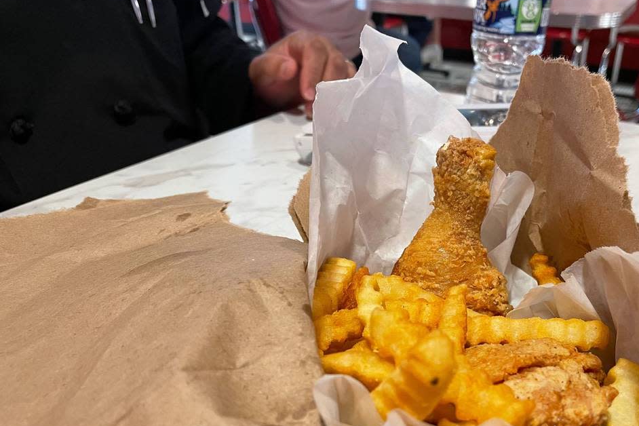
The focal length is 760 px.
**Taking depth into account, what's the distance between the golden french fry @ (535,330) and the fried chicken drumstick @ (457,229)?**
92 mm

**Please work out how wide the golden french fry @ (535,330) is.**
12 mm

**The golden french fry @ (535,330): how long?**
80 mm

